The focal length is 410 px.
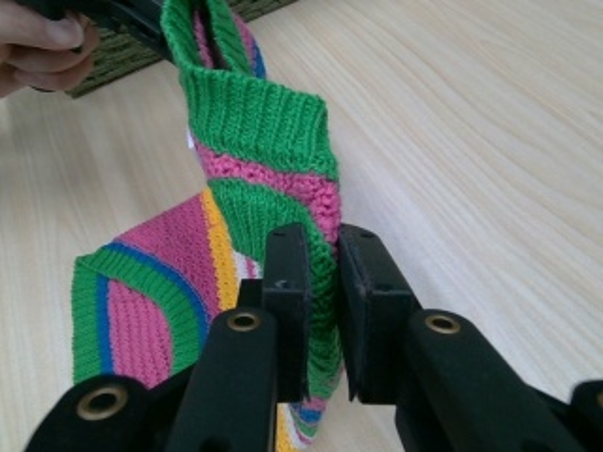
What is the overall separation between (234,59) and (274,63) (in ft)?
0.646

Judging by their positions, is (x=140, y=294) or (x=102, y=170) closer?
(x=140, y=294)

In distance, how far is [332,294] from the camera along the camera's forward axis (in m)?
0.093

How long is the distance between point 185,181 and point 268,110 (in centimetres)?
20.3

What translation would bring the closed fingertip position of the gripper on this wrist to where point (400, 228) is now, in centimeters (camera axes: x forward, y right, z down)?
(14.2, 5.8, -0.5)

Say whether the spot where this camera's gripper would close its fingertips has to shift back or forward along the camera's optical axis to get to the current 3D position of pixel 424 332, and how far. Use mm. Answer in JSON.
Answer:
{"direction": "back", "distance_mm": 47}

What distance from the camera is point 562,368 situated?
8.16 inches

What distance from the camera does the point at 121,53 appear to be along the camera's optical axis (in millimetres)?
343

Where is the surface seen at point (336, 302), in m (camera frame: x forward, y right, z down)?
(0.093, 0.008, 0.017)

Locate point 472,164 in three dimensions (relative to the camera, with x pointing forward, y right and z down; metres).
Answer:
(0.273, 0.111, -0.040)

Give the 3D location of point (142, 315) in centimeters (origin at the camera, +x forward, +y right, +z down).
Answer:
(23.2, -9.2, 5.2)

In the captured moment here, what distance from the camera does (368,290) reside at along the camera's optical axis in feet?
0.238

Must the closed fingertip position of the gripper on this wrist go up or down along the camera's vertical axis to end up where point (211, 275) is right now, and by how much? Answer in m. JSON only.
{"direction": "down", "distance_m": 0.023}

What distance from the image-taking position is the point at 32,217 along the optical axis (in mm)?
289

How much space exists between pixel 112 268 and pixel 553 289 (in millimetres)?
254

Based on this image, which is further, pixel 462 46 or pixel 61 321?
pixel 462 46

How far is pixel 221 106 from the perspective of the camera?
0.108 m

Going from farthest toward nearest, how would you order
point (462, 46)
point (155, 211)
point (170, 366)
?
point (462, 46) → point (155, 211) → point (170, 366)

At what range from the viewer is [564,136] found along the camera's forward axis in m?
0.277

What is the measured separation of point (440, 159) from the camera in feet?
0.913

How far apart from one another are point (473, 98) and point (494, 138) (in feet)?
0.128

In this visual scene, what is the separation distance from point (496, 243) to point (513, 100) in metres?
0.119

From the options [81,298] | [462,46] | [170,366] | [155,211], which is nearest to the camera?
[170,366]

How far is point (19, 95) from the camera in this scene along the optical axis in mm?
364

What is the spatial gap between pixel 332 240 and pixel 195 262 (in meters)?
0.166

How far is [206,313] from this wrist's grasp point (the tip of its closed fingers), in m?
0.137
